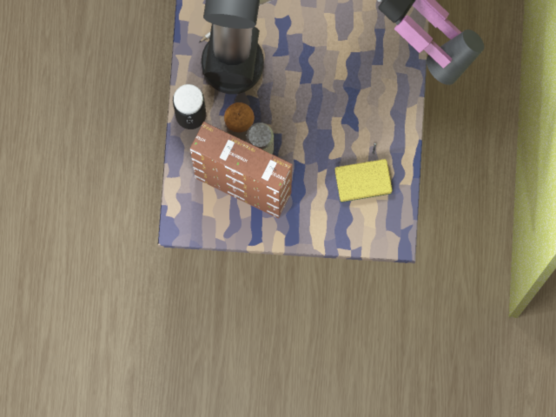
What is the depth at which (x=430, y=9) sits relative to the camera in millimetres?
4558

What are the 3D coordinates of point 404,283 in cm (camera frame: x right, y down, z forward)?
(28.6, 17.0, 548.8)

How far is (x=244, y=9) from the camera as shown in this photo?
14.123ft

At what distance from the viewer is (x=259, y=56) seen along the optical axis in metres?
4.865

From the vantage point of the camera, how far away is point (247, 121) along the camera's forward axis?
4827mm

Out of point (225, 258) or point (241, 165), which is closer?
point (241, 165)

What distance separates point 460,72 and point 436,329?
1.066 metres

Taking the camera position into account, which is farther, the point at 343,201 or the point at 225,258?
the point at 225,258

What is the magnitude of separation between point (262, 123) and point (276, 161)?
207 millimetres

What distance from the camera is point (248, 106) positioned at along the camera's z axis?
484.2cm

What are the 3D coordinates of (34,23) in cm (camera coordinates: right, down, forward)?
(-56.2, -42.6, 559.1)

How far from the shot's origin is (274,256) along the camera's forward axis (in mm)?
5498

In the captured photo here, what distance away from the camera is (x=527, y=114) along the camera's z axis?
5.328 meters

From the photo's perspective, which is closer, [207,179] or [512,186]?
[207,179]

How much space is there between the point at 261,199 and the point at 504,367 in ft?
3.243

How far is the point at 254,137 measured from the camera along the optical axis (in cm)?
473.5

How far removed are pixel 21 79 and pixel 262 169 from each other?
3.889 feet
